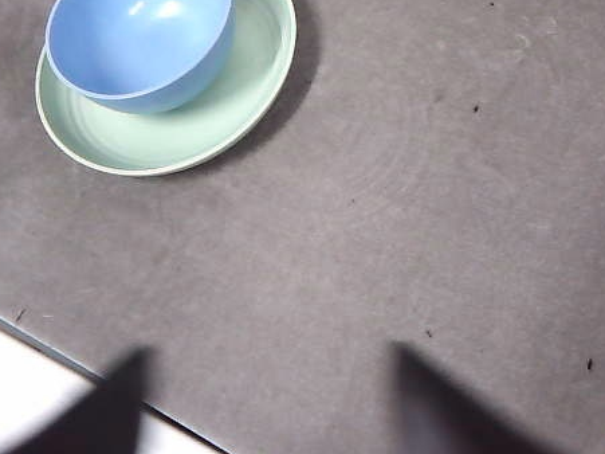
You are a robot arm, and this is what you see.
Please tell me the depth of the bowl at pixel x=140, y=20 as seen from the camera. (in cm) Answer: Around 45.3 cm
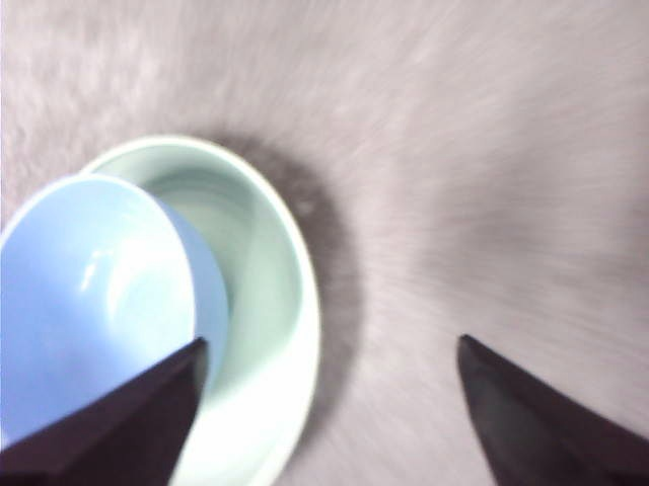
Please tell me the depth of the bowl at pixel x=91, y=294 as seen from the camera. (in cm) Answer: Around 25.2 cm
